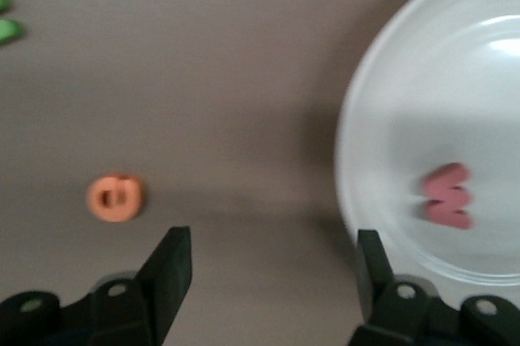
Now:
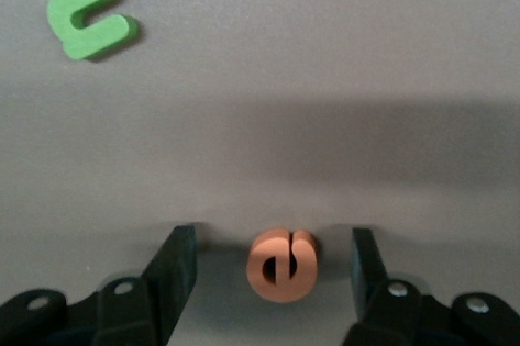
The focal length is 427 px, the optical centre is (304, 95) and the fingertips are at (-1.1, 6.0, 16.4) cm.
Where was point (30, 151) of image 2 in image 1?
out of view
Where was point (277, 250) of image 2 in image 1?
[109, 185]
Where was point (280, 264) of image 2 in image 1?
[111, 194]
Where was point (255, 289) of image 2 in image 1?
[93, 210]
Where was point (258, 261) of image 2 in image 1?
[96, 192]
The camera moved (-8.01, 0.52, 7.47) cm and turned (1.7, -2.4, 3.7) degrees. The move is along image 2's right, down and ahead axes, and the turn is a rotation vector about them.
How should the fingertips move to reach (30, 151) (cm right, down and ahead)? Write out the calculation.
In image 1: out of view, so can't triangulate
Estimated depth: about 15.5 cm
Right of the camera: about -10.1 cm
Down from the camera: about 2.1 cm
Offset = (right, down, depth) - fingertips = (-10.1, 2.1, 15.5) - (-1.1, 6.0, 16.4) = (-9.0, -3.9, -0.9) cm
Between the fingers? no
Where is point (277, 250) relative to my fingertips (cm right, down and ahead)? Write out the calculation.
In image 1: (109, 185)
Lens distortion: small
Corrected for the turn = (109, 185) rotated by (-1.7, 2.4, -3.7) degrees = (135, 208)
Parallax in x = 135 - 277 = -142 px
Pixels from centre = 135 - 304 = -169 px
Depth = (focal length * move right - pixels from centre * move ahead) / parallax = (427 * (-8.01) - (-169) * 7.47) / (-142) = (-3420.27 - (-1262.43)) / (-142) = -2157.84 / (-142) = 15.2 cm
Right of the camera = (x - centre x) * depth / focal length = (277 - 304) * 15.2 / 427 = -1.0 cm
Down from the camera = (y - centre y) * depth / focal length = (250 - 95) * 15.2 / 427 = 5.5 cm
Offset = (right, down, depth) - fingertips = (-1.0, 5.5, 15.2) - (-1.1, 6.0, 16.4) = (0.1, -0.5, -1.2) cm
Between the fingers? yes
